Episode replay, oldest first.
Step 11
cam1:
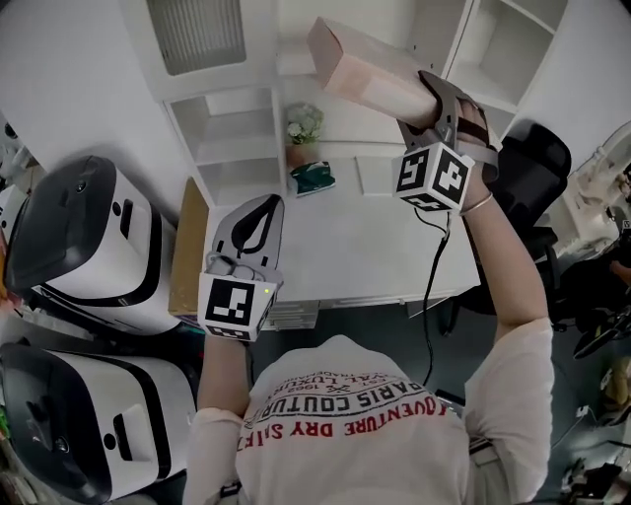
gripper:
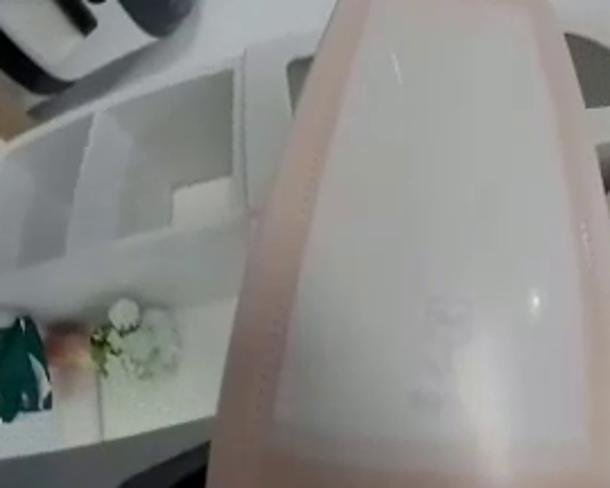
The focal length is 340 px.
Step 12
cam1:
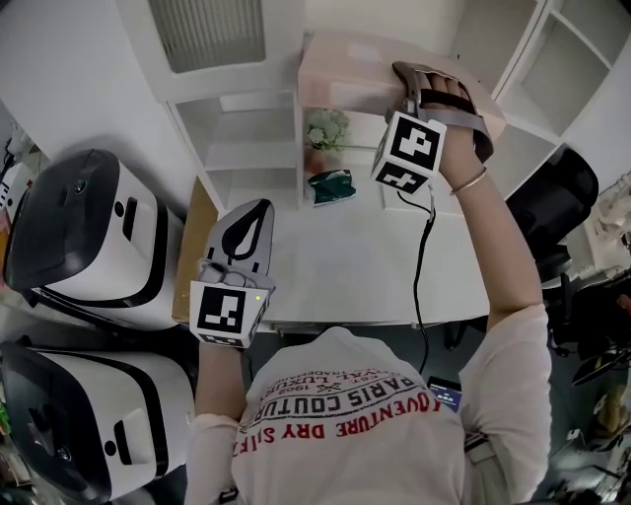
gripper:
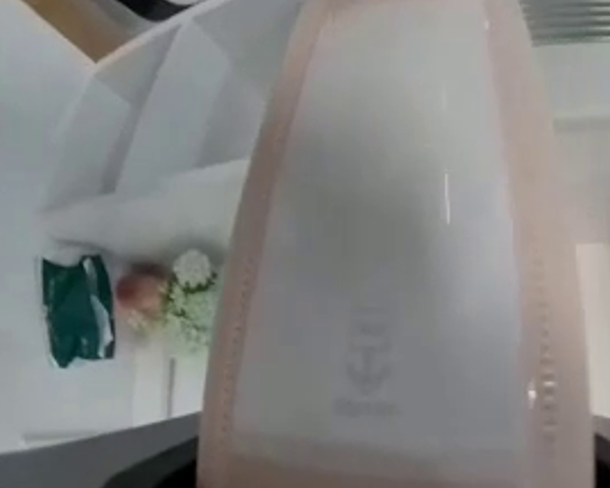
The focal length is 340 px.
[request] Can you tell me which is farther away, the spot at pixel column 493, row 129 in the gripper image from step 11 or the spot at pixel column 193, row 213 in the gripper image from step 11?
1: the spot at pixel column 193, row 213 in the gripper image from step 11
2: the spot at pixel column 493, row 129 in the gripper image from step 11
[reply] 1: the spot at pixel column 193, row 213 in the gripper image from step 11
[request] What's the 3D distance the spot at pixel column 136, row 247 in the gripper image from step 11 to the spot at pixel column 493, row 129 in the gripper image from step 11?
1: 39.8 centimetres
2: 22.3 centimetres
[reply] 1: 39.8 centimetres
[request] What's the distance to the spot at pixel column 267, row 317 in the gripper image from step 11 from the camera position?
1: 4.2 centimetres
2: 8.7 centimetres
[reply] 2: 8.7 centimetres
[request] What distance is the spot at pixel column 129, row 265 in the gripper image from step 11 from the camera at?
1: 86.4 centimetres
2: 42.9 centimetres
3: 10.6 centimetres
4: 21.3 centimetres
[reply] 2: 42.9 centimetres
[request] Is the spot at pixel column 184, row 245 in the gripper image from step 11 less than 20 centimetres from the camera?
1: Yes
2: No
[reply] 2: No
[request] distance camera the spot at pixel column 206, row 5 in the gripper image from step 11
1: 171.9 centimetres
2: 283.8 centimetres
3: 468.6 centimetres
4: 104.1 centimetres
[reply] 4: 104.1 centimetres
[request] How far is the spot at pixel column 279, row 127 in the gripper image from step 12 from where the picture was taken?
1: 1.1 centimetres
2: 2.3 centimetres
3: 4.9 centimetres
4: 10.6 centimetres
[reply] 4: 10.6 centimetres
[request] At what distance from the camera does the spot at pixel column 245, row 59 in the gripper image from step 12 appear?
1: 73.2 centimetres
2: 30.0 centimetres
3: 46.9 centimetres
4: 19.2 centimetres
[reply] 3: 46.9 centimetres
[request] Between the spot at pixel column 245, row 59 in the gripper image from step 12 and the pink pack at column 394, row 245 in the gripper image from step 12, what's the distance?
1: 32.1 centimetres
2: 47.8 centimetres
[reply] 2: 47.8 centimetres
